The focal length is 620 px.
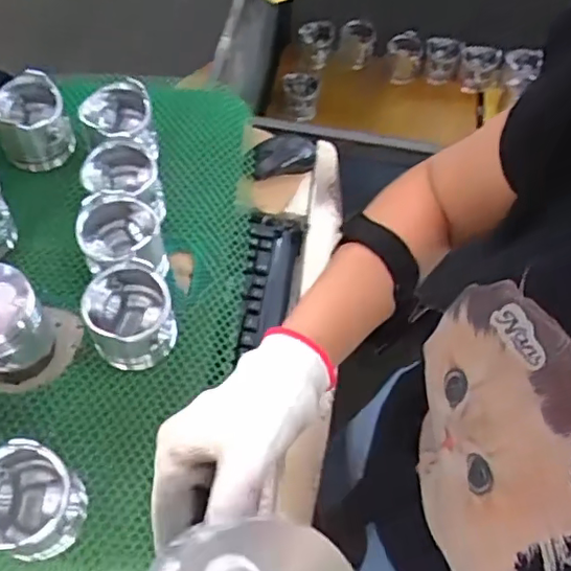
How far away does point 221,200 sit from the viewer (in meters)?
0.834

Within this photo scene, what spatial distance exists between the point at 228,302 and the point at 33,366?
0.232m

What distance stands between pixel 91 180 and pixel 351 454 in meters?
0.439

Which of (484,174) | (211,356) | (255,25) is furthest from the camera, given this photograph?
(255,25)

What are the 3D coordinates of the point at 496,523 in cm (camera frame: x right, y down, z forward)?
(9.7, 11.0, 29.0)

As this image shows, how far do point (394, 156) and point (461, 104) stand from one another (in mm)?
682

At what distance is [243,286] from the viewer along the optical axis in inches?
30.88

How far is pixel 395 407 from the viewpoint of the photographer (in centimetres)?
56.5

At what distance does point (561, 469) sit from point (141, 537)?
44.4 cm

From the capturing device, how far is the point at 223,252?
79.9 centimetres

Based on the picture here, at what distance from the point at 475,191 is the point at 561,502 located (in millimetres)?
236

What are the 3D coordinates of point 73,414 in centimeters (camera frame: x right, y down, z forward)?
(-22.4, 13.7, 64.9)

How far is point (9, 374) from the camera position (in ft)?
2.140

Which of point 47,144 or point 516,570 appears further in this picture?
point 47,144

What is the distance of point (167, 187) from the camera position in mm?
800

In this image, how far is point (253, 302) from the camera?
806 mm

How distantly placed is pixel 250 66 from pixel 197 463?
1073 millimetres

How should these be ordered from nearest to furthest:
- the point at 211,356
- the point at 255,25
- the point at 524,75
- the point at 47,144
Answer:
the point at 211,356
the point at 47,144
the point at 255,25
the point at 524,75

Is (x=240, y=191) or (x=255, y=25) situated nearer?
(x=240, y=191)

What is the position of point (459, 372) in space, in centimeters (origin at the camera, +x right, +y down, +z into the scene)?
(9.1, 4.6, 33.0)

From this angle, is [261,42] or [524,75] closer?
[261,42]

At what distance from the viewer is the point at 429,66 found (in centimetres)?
152.8

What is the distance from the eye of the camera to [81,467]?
2.037 ft
